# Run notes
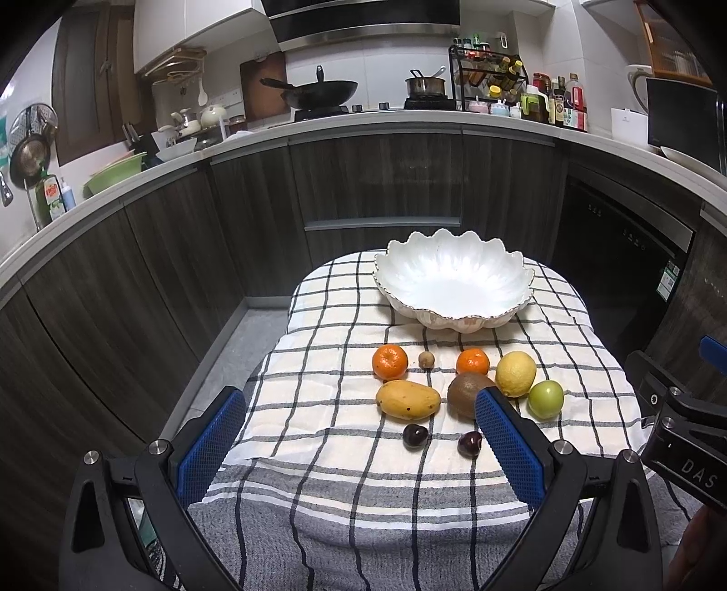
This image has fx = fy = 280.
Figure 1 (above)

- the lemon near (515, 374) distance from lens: 29 centimeters
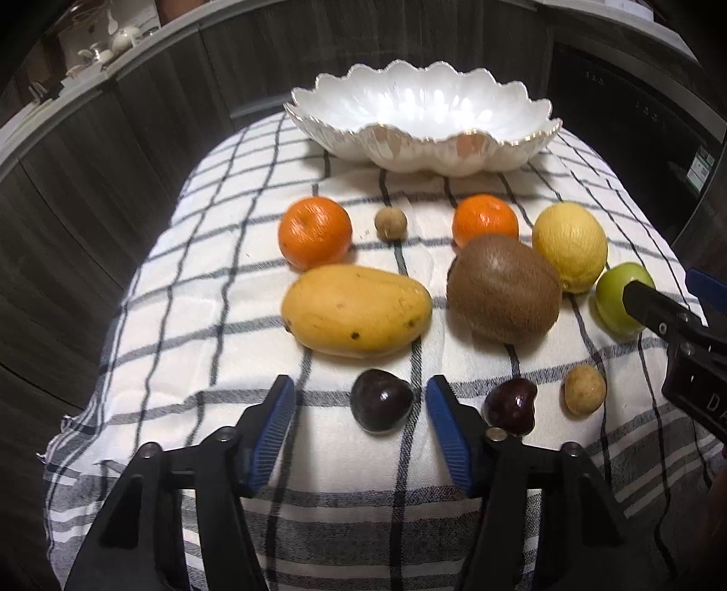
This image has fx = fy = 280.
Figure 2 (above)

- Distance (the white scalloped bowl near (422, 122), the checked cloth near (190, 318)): 34 centimeters
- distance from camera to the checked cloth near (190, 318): 17 centimeters
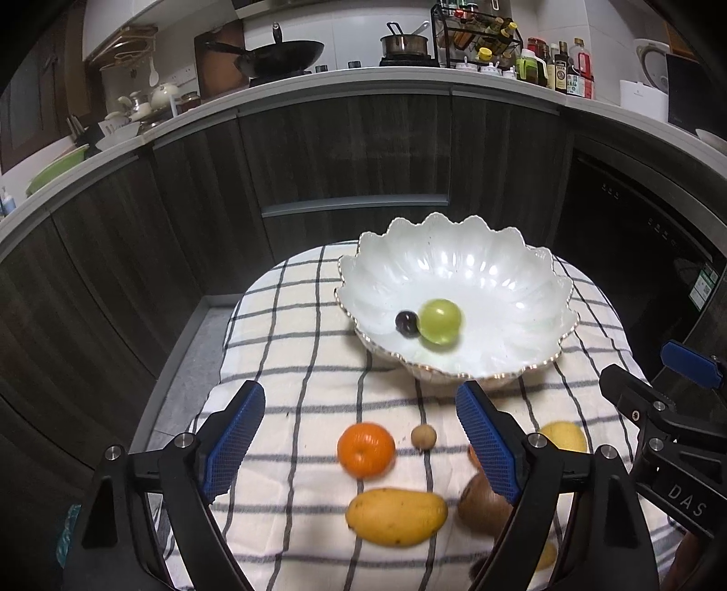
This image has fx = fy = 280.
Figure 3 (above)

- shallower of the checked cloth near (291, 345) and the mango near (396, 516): The mango
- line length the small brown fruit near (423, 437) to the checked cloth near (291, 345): 19 centimeters
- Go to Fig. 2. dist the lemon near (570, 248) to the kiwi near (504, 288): 6 centimeters
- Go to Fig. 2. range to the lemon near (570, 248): 12 centimeters
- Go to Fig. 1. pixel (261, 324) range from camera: 126 centimeters
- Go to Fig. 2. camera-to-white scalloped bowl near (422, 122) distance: 29 centimeters
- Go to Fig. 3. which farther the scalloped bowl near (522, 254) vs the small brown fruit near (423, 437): The scalloped bowl
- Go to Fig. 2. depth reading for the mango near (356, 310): 12 centimeters
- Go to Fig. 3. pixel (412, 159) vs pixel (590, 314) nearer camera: Pixel (590, 314)
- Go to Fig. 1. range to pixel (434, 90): 84 centimeters
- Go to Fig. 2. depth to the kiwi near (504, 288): 11 centimeters
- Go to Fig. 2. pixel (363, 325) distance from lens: 12 centimeters
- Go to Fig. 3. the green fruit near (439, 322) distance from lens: 28 centimeters
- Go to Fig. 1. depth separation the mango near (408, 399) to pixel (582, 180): 32 centimeters
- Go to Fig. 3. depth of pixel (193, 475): 6 centimeters
